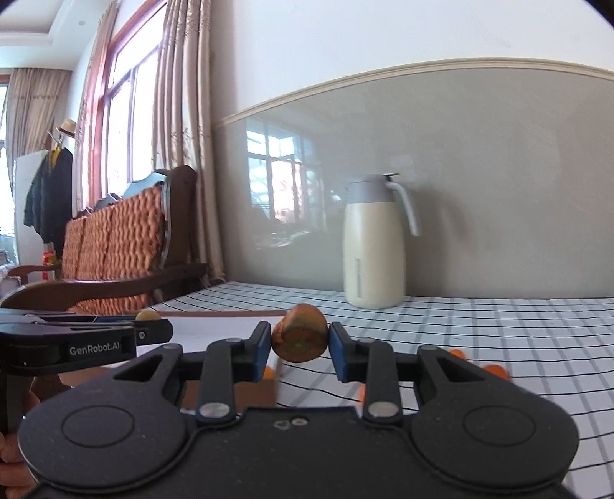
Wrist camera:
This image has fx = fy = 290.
How far off is the point at column 458, row 135 from the point at column 63, row 171?
1) 522.8 centimetres
2) 269.8 centimetres
3) 139.3 centimetres
4) 71.9 centimetres
2)

What distance is the point at column 63, row 171 from the camera at?
1) 171.9 centimetres
2) 350.2 centimetres
3) 245.3 centimetres
4) 499.7 centimetres
1)

What's the range from the camera to the point at column 415, row 234?
1) 76.5 centimetres
2) 52.7 centimetres
3) 36.3 centimetres
2)

